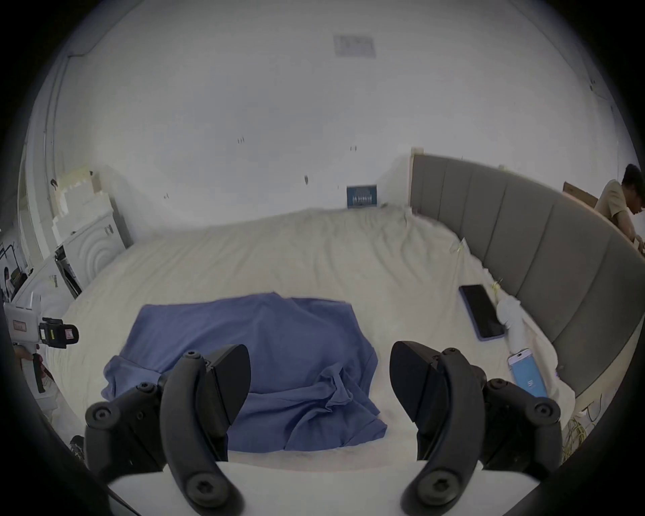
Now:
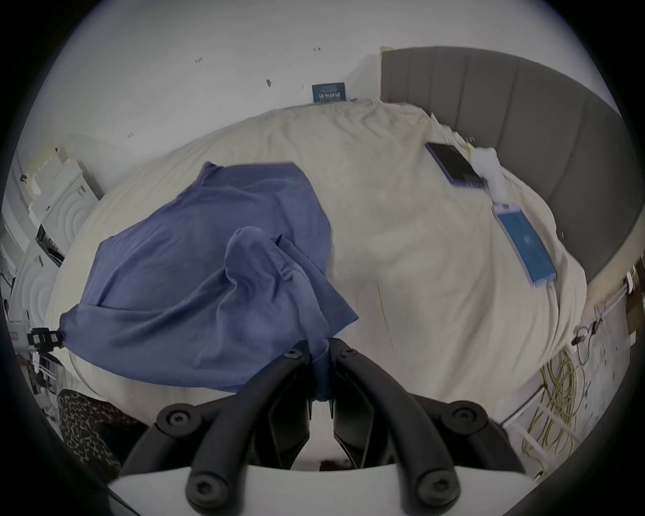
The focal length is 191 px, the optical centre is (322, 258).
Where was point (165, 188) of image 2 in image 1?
[207, 295]
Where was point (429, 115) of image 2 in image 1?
[461, 240]
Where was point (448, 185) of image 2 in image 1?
[476, 343]
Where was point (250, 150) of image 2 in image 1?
[298, 280]
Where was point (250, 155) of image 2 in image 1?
[300, 289]
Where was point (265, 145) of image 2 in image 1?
[313, 277]
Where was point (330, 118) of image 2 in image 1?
[369, 241]
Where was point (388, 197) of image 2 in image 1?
hidden
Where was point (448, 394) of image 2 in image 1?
out of view
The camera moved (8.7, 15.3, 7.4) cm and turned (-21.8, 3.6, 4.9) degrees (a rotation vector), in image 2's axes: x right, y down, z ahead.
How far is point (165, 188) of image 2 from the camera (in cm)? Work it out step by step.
In image 1: (207, 295)
Lens distortion: too large to triangulate
Depth: about 39.7 cm
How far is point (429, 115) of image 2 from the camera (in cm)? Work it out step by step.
In image 1: (461, 240)
Lens distortion: too large to triangulate
Depth: about 43.9 cm
